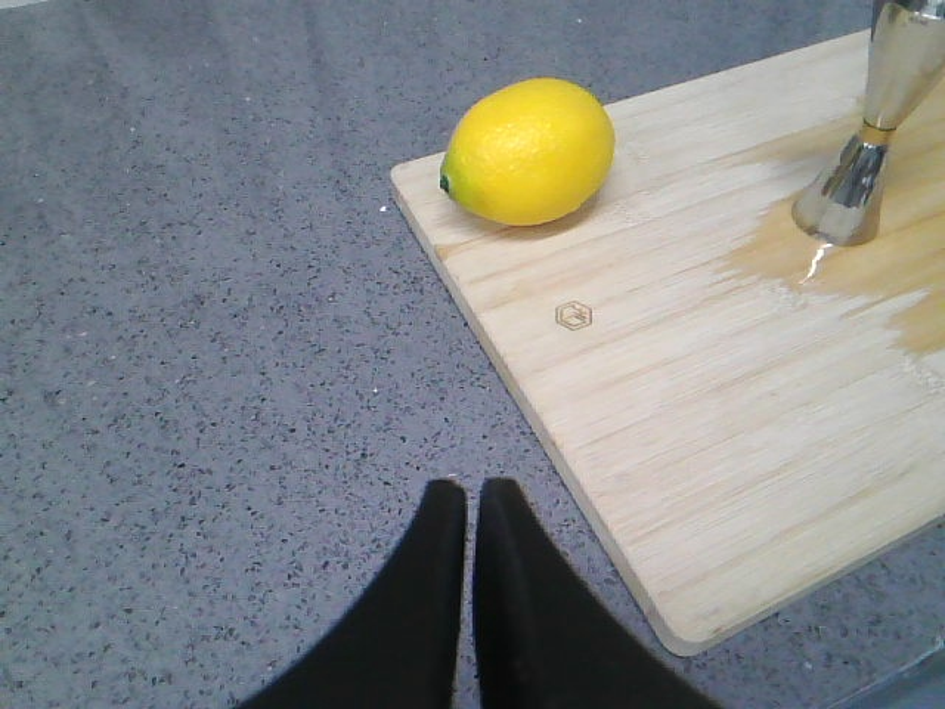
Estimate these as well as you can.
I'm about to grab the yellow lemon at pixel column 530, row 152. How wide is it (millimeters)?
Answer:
73 mm
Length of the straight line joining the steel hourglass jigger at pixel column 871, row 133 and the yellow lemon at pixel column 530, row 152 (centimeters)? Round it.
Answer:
15 cm
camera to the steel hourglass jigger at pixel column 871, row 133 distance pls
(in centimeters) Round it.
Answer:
33 cm
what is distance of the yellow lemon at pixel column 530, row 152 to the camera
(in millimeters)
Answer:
318 mm
